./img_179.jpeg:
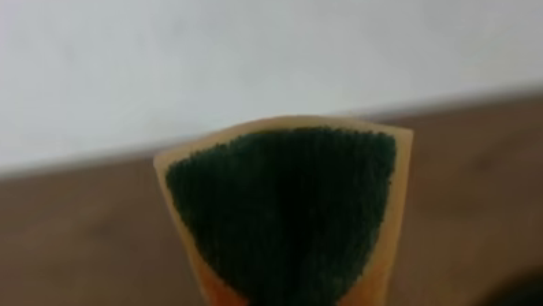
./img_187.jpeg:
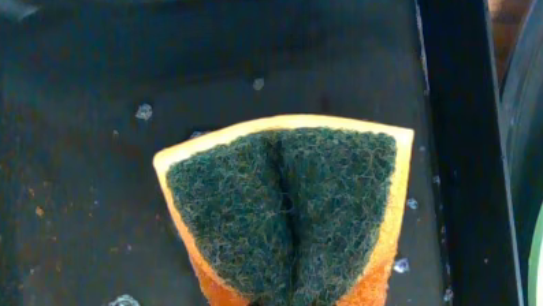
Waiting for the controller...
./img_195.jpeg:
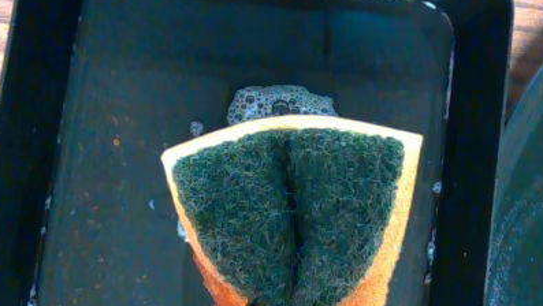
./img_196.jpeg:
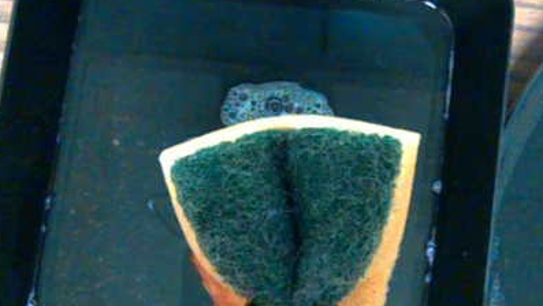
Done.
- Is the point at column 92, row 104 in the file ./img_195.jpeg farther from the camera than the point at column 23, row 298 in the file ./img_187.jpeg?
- yes
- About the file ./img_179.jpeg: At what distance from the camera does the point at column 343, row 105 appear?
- around 508 millimeters
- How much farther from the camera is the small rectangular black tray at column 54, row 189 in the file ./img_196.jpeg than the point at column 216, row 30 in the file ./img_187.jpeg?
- 26 millimeters
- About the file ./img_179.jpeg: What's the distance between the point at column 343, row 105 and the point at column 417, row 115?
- around 96 millimeters
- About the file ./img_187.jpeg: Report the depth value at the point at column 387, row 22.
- around 168 millimeters
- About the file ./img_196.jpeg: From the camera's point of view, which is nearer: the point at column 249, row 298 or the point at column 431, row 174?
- the point at column 249, row 298
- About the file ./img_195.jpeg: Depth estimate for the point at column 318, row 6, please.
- around 208 millimeters
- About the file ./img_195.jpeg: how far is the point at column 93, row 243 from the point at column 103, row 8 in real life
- around 104 millimeters
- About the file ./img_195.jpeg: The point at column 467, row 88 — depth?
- around 196 millimeters
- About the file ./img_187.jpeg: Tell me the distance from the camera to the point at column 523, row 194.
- around 160 millimeters
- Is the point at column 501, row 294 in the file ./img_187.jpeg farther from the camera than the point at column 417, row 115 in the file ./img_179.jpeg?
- no
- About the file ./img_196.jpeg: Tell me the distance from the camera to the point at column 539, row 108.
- around 206 millimeters
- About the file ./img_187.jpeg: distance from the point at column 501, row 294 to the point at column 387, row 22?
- around 104 millimeters
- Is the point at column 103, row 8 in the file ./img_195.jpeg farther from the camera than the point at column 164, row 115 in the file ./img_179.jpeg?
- no
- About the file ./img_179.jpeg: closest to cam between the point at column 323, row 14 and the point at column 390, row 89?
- the point at column 323, row 14
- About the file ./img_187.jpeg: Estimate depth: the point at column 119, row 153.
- around 165 millimeters
